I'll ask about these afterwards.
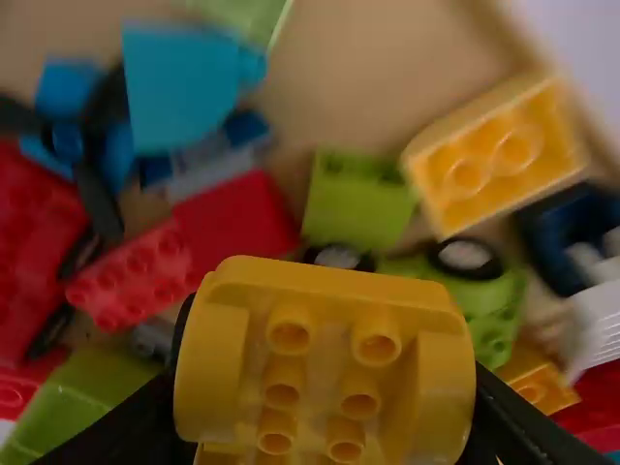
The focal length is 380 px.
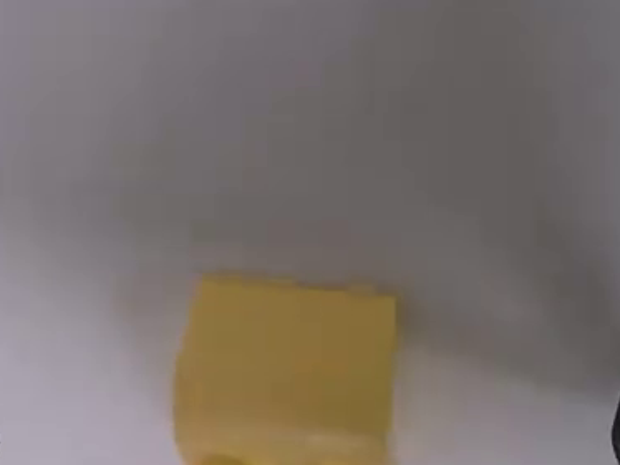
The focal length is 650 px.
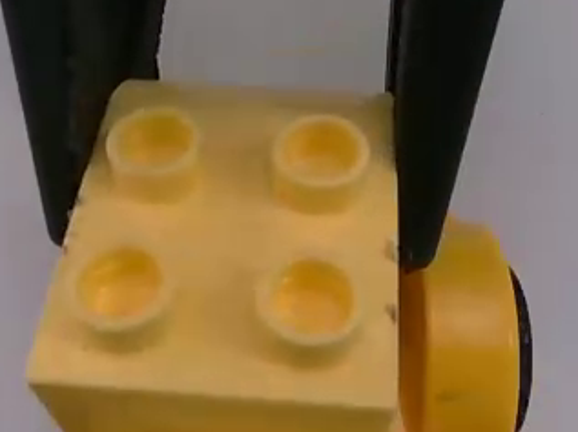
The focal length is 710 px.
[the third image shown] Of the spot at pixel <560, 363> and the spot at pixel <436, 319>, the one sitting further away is the spot at pixel <560, 363>.
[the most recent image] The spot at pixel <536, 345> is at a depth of 0.119 meters.
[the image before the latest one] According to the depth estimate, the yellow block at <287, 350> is 0.097 meters from the camera.
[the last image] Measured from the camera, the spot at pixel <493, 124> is 0.149 meters away.
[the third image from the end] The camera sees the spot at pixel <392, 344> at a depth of 0.069 meters.
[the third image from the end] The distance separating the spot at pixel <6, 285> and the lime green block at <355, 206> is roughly 0.130 meters.
